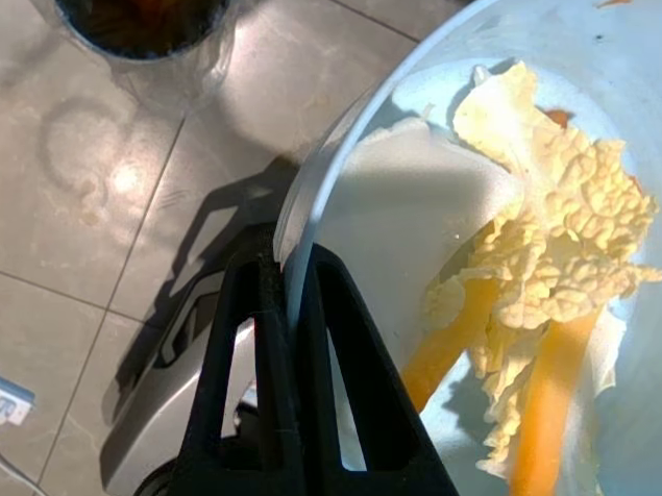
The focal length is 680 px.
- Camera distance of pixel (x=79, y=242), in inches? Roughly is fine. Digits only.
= 43
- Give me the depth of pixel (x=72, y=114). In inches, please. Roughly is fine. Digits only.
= 40
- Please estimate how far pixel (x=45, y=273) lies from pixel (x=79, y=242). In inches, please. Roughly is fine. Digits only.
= 3
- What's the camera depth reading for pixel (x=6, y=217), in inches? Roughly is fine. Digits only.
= 42
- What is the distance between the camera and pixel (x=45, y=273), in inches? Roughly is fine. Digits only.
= 44
